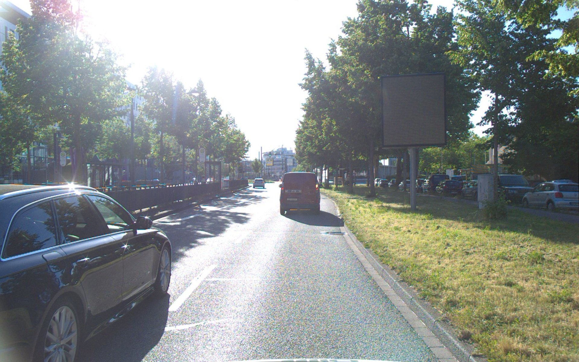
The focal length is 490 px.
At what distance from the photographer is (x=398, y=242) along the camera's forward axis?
10.6 meters

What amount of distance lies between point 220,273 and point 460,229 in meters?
7.34

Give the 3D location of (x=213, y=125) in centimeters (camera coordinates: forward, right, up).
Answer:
(3517, -586, 363)

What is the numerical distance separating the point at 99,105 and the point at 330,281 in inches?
374

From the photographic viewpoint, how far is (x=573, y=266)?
7.54m

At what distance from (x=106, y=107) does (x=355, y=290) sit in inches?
377

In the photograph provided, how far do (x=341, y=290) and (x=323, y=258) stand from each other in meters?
2.94

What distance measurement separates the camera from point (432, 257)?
341 inches

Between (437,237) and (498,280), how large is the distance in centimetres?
417

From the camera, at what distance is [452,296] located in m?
5.87

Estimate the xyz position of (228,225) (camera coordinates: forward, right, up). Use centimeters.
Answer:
(1644, -223, -152)

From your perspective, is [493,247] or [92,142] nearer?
[493,247]

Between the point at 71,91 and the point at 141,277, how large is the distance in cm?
946

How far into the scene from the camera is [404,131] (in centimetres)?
1903

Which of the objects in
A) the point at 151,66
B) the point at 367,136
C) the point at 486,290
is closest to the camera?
the point at 486,290

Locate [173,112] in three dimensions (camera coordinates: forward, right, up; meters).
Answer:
(22.91, -5.69, 2.91)

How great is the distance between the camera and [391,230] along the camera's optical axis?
41.7 feet

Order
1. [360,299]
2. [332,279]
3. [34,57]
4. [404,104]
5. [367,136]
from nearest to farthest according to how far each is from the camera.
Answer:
[360,299] < [332,279] < [34,57] < [404,104] < [367,136]

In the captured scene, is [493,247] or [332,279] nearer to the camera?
[332,279]

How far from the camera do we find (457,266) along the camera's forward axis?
778 cm

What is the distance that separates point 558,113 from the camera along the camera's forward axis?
46.9 feet

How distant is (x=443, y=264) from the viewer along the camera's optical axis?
26.9 ft

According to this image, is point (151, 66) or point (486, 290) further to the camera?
point (151, 66)
